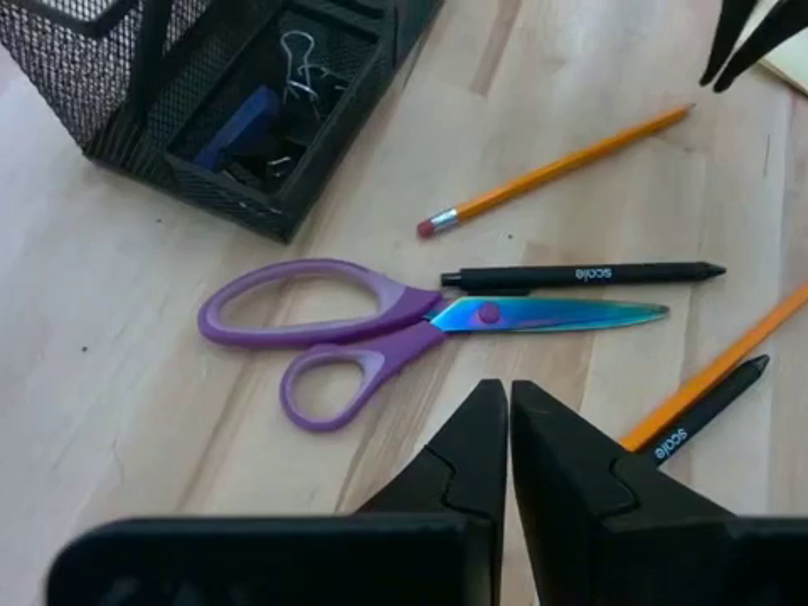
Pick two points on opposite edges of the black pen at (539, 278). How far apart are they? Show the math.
Actual size ≈ 14.3 cm
Endpoints: (441, 281), (722, 274)
Apparent size = sqrt((722 - 441)^2 + (281 - 274)^2) = 281 px
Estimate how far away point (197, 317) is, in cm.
23.2
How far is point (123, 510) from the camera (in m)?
0.202
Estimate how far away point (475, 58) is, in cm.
31.1
